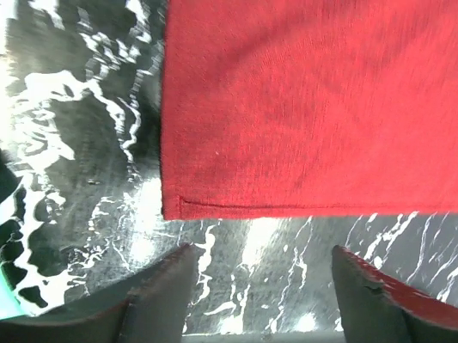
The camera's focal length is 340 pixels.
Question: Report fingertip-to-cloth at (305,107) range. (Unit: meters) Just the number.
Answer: 0.119

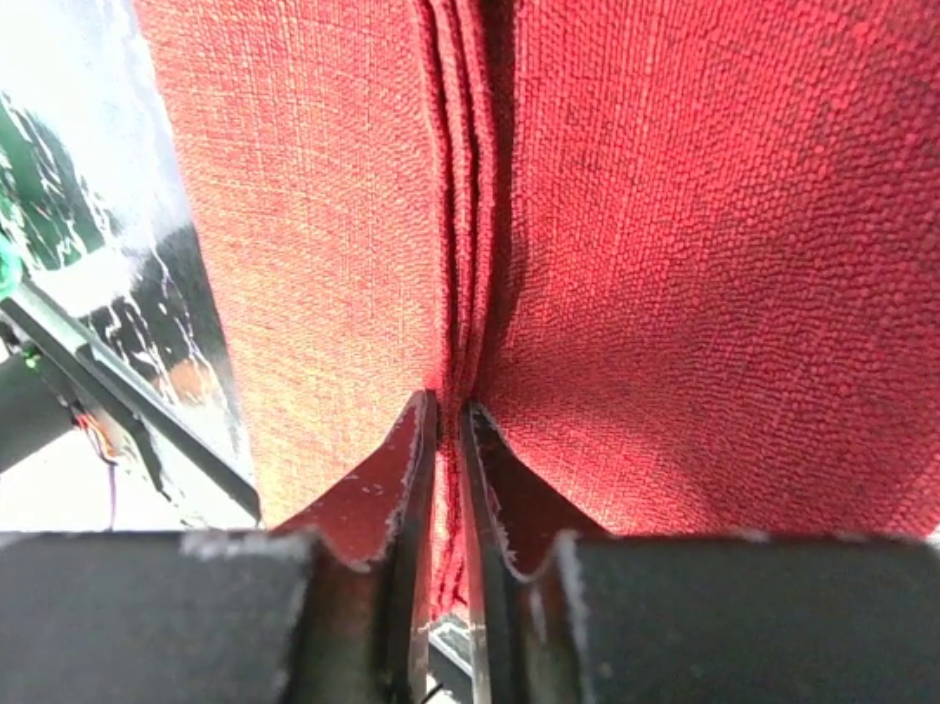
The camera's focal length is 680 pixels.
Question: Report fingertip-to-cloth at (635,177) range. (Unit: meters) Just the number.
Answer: 0.070

